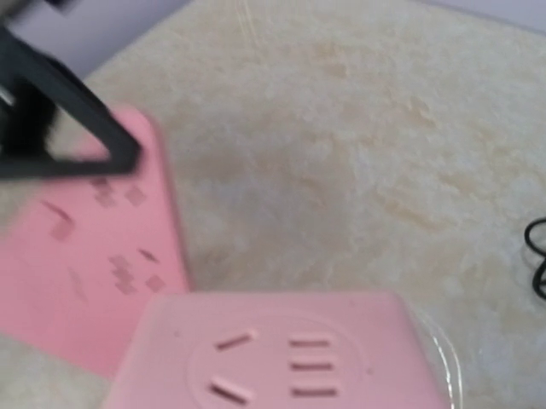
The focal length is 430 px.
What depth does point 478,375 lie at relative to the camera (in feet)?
0.866

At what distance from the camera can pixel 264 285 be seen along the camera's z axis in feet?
1.116

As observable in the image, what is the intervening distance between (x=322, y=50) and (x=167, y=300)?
484 mm

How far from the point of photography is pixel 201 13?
2.119 ft

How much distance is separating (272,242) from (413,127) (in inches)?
7.12

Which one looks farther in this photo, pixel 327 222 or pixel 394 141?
pixel 394 141

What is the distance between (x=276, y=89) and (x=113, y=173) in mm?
332

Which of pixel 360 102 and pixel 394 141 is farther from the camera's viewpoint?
pixel 360 102

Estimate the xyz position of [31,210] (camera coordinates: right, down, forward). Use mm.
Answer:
(-110, 2, 187)

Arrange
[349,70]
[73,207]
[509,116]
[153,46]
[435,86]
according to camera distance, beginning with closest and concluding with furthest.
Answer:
[73,207], [509,116], [435,86], [349,70], [153,46]

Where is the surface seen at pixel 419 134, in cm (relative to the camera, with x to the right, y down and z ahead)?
(14.5, -6.8, 40.3)

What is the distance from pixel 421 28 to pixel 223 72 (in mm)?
256

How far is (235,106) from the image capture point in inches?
19.00

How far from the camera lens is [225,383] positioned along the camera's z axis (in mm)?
69

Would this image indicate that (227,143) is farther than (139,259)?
Yes

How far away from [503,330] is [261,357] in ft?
0.887

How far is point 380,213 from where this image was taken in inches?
14.12

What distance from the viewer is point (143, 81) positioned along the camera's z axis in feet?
1.832

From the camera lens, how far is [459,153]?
0.379m

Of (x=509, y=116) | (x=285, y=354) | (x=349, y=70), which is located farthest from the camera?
(x=349, y=70)

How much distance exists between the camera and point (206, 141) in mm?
456

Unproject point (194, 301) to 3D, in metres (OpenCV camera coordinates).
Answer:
(-0.016, 0.020, 0.089)

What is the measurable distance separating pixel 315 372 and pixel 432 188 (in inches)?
12.76
